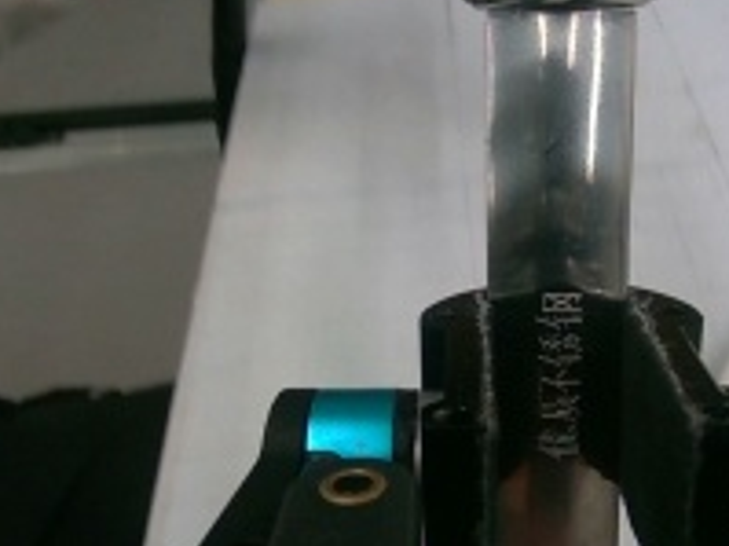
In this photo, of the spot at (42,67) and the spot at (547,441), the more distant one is the spot at (42,67).
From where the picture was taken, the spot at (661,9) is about 47 cm away.
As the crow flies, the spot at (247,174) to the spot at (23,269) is 111 cm.
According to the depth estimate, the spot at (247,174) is 42 cm from the camera.
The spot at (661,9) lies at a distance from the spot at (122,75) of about 153 cm.
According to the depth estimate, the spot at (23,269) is 140 cm from the camera.
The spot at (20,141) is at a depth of 167 cm.
